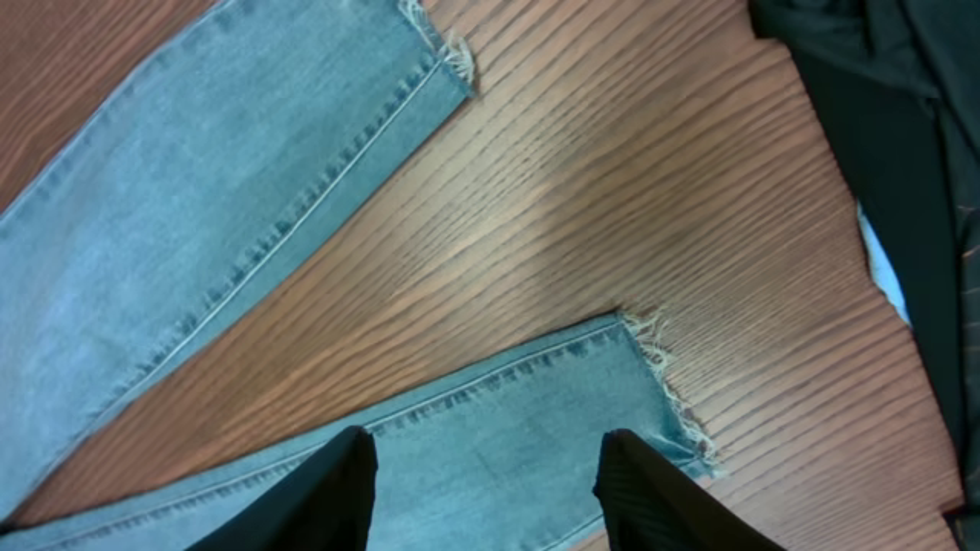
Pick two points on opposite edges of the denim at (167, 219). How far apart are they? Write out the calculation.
True size ≈ 15.2 cm
Edge pixels: (85, 127), (248, 309)
Apparent size = sqrt((248 - 85)^2 + (309 - 127)^2) = 244 px
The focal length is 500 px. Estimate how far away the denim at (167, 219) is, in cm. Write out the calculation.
Depth = focal length * true size / apparent size = 500 * 15.2 / 244 = 31.1 cm
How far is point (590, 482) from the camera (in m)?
0.334
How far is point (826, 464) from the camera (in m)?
0.309
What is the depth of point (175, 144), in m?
0.307
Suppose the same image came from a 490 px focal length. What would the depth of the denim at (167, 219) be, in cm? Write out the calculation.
Depth = focal length * true size / apparent size = 490 * 15.2 / 244 = 30.5 cm
